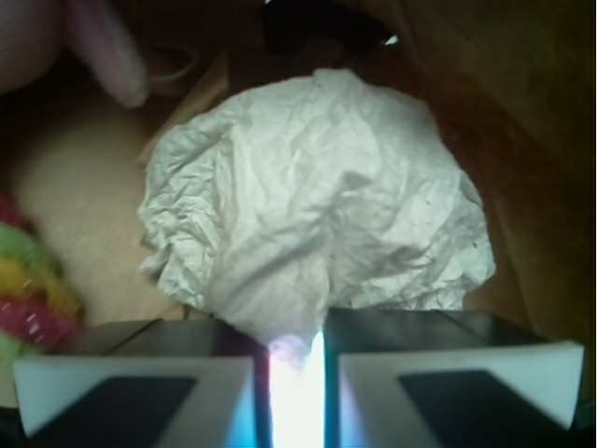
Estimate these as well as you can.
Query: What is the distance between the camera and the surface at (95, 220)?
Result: 7.1cm
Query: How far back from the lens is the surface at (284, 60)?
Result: 8.5cm
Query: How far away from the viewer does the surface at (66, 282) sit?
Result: 6.6cm
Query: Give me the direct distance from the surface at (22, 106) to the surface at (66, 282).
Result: 4.8cm
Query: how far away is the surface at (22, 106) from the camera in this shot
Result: 7.3cm
